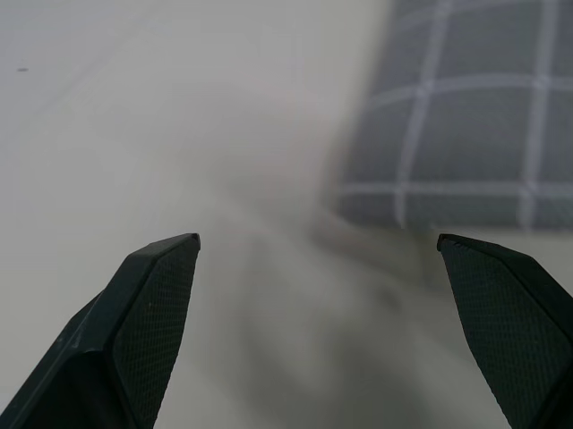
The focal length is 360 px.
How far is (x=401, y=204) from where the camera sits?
4.36 inches

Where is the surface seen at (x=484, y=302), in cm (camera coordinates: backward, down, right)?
(-8.0, 2.0, 4.6)

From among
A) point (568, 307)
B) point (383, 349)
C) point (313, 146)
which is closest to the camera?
point (568, 307)

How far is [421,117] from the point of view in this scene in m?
0.115

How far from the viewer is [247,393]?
4.46 inches

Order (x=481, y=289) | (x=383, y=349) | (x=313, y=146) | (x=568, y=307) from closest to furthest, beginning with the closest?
(x=568, y=307) → (x=481, y=289) → (x=383, y=349) → (x=313, y=146)

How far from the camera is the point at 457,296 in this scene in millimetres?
91

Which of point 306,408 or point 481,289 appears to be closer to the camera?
point 481,289

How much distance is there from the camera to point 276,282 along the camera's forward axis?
13.0 cm

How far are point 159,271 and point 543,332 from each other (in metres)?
0.073

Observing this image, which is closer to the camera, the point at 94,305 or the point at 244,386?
the point at 94,305

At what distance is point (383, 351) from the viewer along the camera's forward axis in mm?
105

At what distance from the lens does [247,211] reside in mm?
147

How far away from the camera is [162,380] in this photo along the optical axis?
0.075 meters

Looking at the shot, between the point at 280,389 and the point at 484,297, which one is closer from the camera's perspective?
the point at 484,297

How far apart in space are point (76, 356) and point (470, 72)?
12.8 centimetres

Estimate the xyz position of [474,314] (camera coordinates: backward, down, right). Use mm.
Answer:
(-84, 24, 46)

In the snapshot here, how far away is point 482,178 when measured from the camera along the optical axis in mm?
96

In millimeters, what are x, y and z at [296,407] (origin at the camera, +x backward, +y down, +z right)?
(-108, 60, 4)

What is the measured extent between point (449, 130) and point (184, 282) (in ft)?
0.290

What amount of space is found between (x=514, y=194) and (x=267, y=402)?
94 millimetres

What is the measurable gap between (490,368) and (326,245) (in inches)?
2.50
